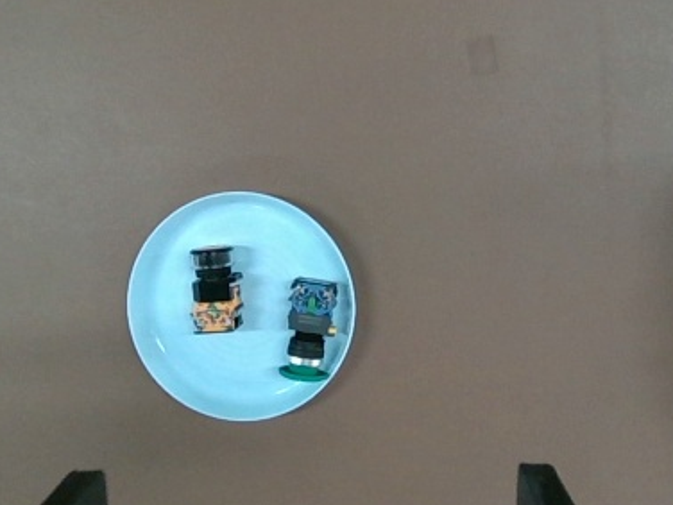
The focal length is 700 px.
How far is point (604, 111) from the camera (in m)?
0.542
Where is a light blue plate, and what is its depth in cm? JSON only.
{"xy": [222, 375], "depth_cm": 57.2}
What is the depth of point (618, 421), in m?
0.552
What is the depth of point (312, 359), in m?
0.537
